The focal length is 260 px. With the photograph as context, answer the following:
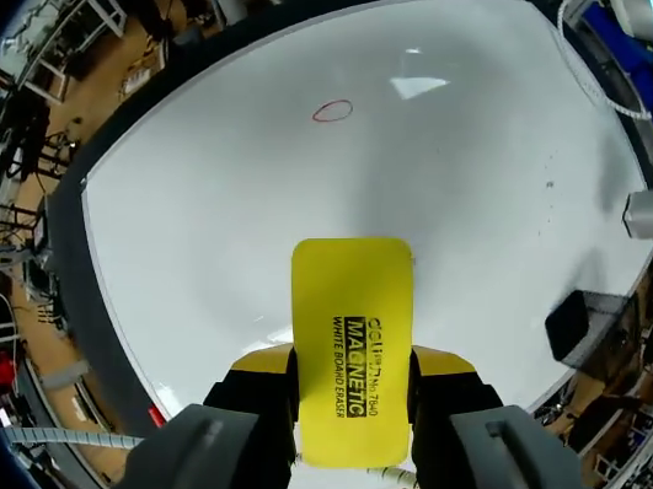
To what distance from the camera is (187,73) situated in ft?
0.833

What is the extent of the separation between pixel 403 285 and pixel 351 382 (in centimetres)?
4.5

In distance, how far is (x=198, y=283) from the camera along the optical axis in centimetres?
23.9

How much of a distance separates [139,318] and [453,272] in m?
0.352

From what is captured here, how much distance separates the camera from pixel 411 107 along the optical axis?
0.227 meters

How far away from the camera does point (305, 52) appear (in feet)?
0.787

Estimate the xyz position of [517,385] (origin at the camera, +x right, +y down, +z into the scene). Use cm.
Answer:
(21.2, 16.6, 20.4)

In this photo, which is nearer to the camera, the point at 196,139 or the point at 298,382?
the point at 298,382

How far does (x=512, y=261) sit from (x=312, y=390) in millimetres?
230

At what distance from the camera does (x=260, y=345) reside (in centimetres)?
23.1

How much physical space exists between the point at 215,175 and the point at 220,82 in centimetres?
12.1

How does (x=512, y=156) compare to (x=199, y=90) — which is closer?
(x=512, y=156)

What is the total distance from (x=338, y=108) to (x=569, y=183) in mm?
295

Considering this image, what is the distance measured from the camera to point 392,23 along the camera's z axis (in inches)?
9.17

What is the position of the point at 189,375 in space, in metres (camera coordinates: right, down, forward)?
(-0.157, 0.147, 0.237)

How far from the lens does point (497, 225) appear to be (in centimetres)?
21.6

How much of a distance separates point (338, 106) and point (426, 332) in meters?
0.235

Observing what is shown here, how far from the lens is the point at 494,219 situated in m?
0.216

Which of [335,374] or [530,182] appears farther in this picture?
[530,182]

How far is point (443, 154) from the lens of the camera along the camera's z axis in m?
0.223

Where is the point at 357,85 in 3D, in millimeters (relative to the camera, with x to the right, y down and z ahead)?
(28, -166, 233)
